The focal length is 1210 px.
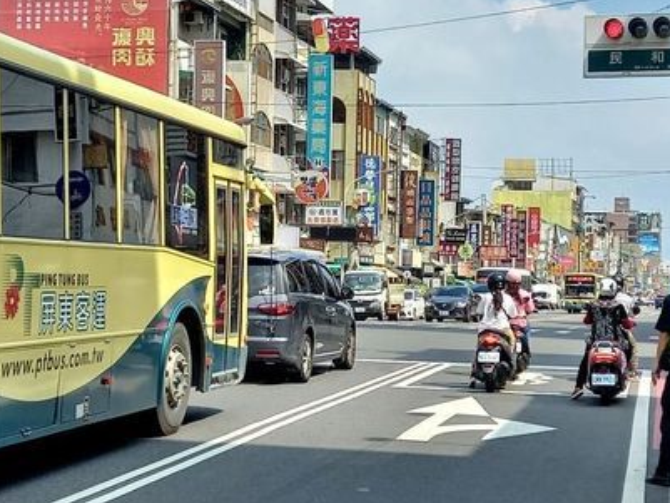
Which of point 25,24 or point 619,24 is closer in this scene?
point 619,24

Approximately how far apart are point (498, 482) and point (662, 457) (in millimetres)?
1328

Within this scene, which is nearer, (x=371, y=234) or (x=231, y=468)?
(x=231, y=468)

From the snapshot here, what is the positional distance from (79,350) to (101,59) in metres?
27.2

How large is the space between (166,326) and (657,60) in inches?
556

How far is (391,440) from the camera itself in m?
12.2

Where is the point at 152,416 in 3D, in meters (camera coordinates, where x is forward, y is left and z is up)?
(12.07, 1.80, -1.64)

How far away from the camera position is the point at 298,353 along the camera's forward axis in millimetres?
17973

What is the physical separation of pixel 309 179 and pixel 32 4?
1910cm

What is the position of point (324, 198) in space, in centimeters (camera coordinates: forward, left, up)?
(5779, 48, 256)

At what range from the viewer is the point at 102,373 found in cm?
1050

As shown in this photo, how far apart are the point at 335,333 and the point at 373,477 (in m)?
10.2

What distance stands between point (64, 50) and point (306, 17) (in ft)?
83.4

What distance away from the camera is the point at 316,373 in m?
20.4

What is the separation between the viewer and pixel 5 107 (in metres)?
8.76

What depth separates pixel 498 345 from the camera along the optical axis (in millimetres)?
17099

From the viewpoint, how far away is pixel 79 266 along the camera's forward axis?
9900 millimetres

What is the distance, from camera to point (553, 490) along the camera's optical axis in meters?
9.58

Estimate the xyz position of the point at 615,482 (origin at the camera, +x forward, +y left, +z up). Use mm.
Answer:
(10045, -2331, -1914)

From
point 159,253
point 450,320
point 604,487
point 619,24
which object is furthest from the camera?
point 450,320

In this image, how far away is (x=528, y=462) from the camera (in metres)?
11.0

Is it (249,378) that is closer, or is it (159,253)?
(159,253)

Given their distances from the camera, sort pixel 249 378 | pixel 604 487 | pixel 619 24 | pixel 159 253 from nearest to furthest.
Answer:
pixel 604 487
pixel 159 253
pixel 249 378
pixel 619 24
